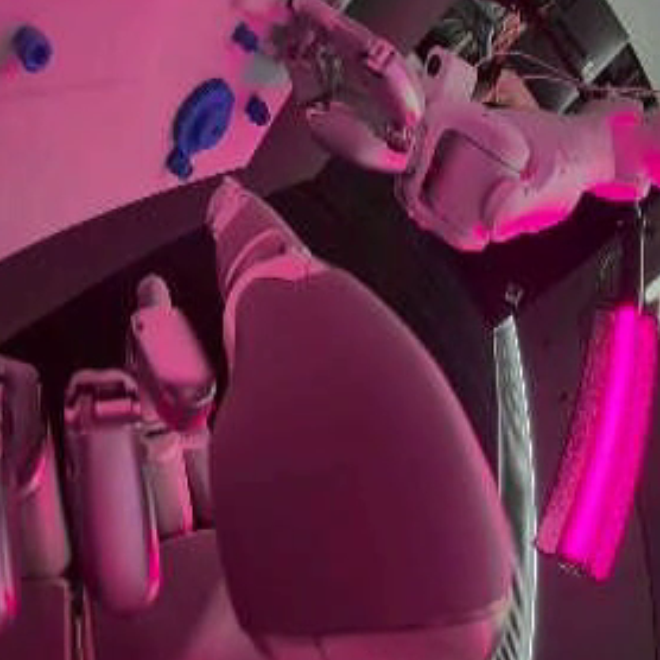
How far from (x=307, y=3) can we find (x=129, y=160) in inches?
6.65

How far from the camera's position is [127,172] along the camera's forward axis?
0.206 metres

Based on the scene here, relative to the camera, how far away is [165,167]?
248 mm

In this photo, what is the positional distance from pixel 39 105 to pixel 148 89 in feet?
0.261

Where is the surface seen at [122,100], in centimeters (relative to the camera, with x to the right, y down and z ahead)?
(-12.2, -11.9, 15.1)

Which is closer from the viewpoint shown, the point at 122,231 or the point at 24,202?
the point at 24,202

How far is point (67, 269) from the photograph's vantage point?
0.221m

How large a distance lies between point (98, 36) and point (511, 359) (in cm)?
256.9

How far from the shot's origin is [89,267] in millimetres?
251

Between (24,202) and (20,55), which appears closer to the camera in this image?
(20,55)

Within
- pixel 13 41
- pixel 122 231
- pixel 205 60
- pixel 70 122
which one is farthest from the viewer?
pixel 122 231

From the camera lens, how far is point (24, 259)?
6.28 inches

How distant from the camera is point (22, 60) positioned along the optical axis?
0.066 meters

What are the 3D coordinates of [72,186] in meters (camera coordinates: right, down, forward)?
(-0.170, -0.083, 0.161)

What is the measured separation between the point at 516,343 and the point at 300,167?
228.1 cm

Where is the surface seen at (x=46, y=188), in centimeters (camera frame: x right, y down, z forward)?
(-17.3, -7.6, 13.9)

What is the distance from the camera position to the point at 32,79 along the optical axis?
84 millimetres

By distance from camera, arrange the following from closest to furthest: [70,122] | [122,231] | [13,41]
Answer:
[13,41], [70,122], [122,231]

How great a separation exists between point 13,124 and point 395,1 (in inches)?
17.64

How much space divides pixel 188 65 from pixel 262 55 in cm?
8.9

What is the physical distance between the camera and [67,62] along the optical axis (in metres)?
0.098

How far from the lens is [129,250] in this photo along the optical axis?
0.305m

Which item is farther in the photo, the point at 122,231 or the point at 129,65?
the point at 122,231
